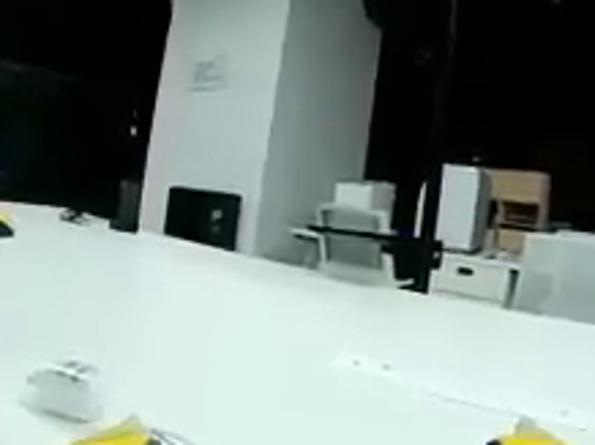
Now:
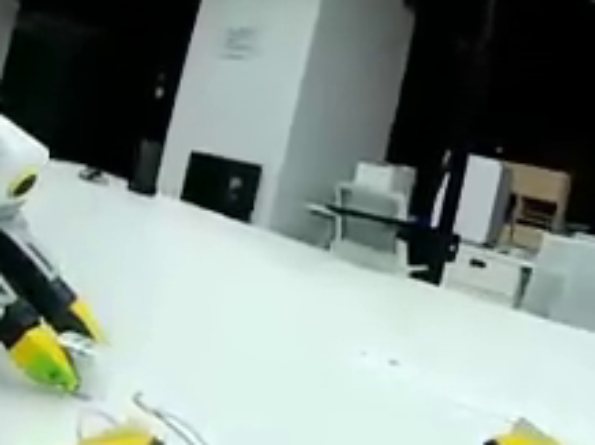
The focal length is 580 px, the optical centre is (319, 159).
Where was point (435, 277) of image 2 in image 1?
[422, 286]
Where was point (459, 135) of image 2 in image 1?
[435, 146]
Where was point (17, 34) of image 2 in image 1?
out of view
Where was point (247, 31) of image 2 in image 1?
[215, 62]
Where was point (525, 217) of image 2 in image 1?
[508, 221]
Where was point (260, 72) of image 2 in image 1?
[231, 102]
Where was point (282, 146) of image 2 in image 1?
[259, 173]
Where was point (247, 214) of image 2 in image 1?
[230, 243]
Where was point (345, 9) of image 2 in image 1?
[311, 32]
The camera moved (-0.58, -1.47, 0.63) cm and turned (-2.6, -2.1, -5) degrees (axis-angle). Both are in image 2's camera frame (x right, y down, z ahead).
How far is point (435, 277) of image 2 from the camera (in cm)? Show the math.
In image 1: (422, 286)
Lens distortion: small
Without the rotation = (422, 286) rotated by (2.6, 2.1, 5) degrees = (433, 269)
Disparity in y = 269 - 277 = -8 px, too small to triangulate
Estimated depth ≈ 122.4 cm
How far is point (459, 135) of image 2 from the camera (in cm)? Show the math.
In image 1: (435, 146)
Lens distortion: small
Without the rotation = (435, 146) rotated by (2.6, 2.1, 5) degrees = (459, 131)
Disparity in y = 131 - 135 = -4 px, too small to triangulate
Estimated depth ≈ 125.3 cm
